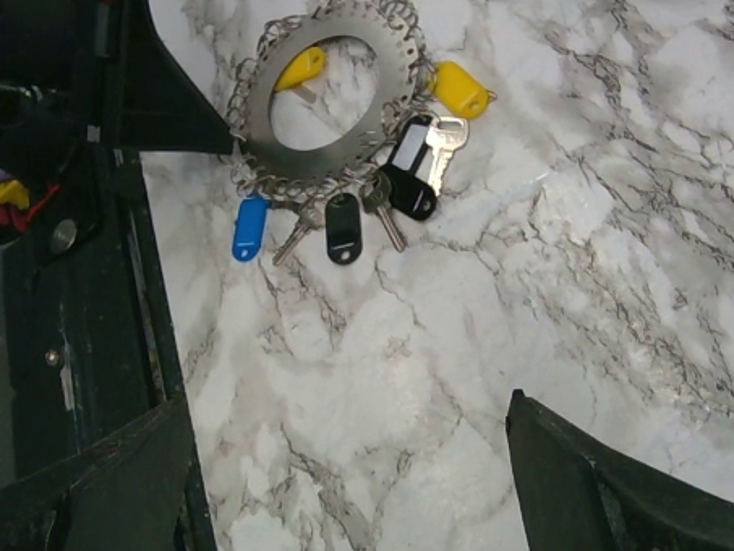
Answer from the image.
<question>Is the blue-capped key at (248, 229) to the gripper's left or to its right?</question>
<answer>Left</answer>
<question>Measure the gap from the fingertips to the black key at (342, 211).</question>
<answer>25cm</answer>
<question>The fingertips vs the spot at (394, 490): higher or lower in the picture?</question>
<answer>Higher</answer>
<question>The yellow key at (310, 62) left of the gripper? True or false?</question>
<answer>True</answer>
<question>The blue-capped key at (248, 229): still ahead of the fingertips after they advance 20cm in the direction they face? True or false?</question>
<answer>True</answer>
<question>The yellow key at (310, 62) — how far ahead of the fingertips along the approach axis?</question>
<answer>34cm</answer>
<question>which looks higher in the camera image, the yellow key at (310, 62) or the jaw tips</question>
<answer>The yellow key at (310, 62)</answer>
